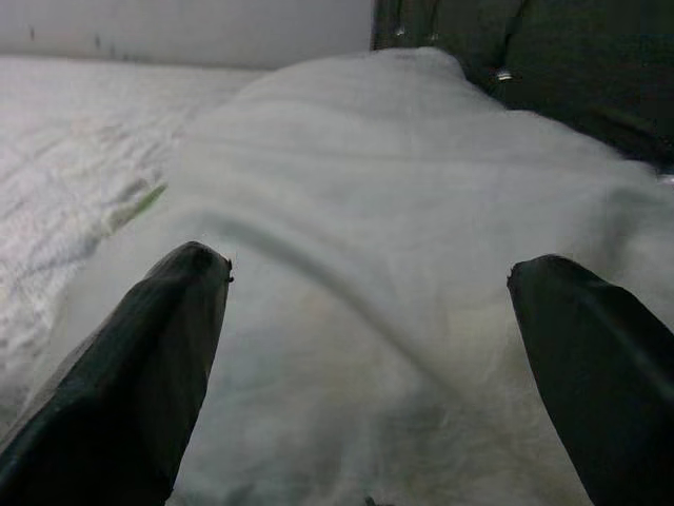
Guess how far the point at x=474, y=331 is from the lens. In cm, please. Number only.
13.9
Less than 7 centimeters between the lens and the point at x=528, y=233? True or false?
False
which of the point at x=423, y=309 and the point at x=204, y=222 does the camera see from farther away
point at x=204, y=222
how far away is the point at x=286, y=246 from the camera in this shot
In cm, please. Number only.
17.6
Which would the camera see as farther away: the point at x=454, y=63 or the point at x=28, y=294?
point at x=454, y=63
